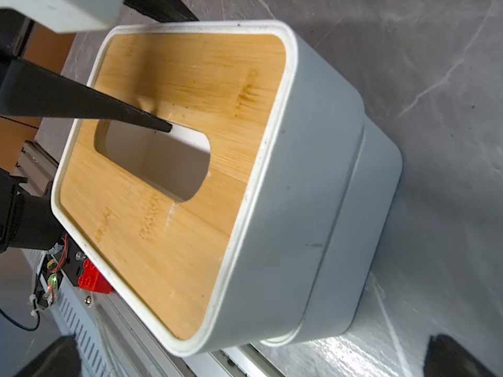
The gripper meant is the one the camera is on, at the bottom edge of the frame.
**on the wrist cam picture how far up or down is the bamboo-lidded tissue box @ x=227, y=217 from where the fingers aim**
up by 0.3 inches

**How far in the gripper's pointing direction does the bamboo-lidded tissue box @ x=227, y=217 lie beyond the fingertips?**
approx. 1.8 inches

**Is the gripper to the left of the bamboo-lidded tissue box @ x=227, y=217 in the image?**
no

